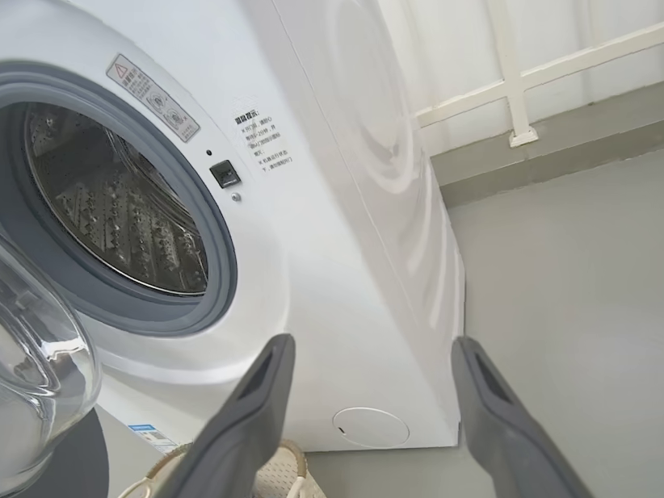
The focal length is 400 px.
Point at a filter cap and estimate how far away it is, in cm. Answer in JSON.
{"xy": [370, 428], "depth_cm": 53.4}
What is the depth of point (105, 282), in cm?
54.7
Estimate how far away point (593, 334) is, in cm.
59.5
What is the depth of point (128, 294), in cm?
55.3
